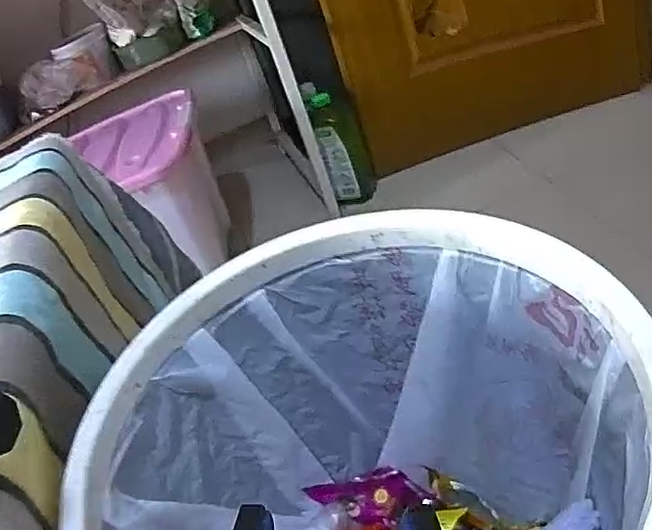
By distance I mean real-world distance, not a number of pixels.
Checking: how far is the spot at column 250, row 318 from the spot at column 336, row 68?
roughly 95.4 cm
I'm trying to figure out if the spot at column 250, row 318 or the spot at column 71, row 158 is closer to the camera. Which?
the spot at column 250, row 318
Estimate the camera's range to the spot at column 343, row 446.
roughly 35.6 cm
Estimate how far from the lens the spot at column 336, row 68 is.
roughly 115.4 cm
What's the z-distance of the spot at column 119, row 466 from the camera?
roughly 23.7 cm
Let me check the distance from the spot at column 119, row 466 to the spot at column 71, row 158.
roughly 33.9 cm
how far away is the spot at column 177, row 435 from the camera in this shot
roughly 27.7 cm
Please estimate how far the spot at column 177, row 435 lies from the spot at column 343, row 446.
roughly 12.0 cm
